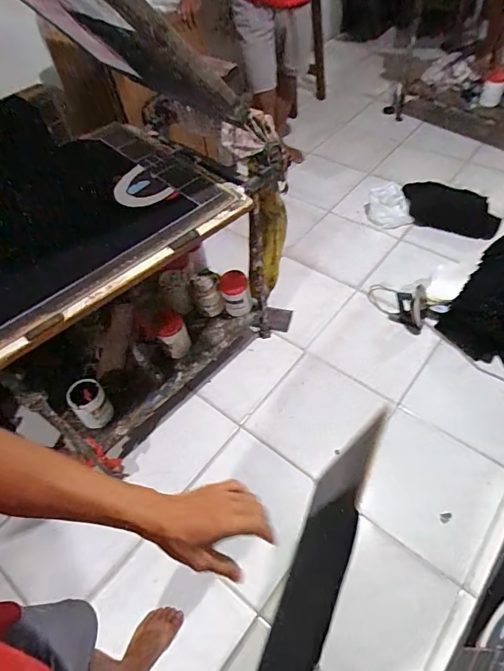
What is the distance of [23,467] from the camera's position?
41.4 cm

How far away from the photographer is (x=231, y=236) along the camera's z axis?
228.6 centimetres

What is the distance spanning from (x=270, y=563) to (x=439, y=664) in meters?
0.486

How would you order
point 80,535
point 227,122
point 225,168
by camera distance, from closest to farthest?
point 227,122 → point 225,168 → point 80,535

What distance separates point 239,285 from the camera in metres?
1.528

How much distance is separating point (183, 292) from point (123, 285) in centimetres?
60.0

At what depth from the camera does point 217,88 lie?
99.5cm

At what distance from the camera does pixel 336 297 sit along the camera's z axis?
187.7 cm

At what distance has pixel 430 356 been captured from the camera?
5.540ft

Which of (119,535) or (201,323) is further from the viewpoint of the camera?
(201,323)

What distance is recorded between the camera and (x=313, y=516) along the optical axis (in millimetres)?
1258

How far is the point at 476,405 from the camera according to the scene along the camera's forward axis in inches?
61.08

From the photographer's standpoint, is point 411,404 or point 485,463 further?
point 411,404

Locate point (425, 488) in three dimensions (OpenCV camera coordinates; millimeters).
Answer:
(576, 509, 1413)

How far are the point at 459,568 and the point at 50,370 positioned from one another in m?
1.449

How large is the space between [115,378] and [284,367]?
64.9 centimetres

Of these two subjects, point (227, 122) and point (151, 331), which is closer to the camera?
point (227, 122)

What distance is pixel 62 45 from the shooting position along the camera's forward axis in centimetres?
208.5

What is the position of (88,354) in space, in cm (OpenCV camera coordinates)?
(-58.9, 6.9, 153.4)

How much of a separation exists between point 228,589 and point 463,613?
646mm

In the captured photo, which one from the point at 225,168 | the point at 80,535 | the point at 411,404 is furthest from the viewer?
the point at 411,404

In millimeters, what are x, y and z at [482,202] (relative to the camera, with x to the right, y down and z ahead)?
(1069, -616, 1977)

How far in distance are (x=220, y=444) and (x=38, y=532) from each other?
2.167ft
